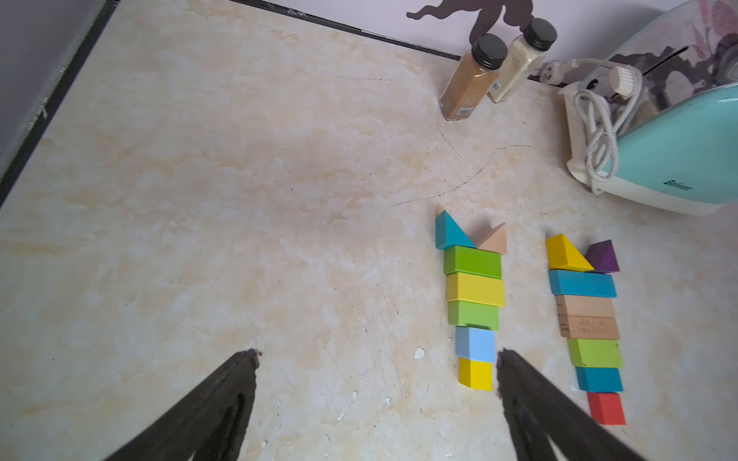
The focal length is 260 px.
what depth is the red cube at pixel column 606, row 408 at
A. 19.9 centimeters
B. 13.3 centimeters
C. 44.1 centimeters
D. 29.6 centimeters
D
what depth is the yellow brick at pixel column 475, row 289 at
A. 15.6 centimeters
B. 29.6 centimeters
B
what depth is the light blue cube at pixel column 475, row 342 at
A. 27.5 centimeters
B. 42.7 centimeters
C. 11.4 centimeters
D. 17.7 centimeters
A
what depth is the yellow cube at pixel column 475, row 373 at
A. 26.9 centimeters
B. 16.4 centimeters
A
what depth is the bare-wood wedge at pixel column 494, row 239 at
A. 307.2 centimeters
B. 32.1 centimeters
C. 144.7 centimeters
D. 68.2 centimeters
B
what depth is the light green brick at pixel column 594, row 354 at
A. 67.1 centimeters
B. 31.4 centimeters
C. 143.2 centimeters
B
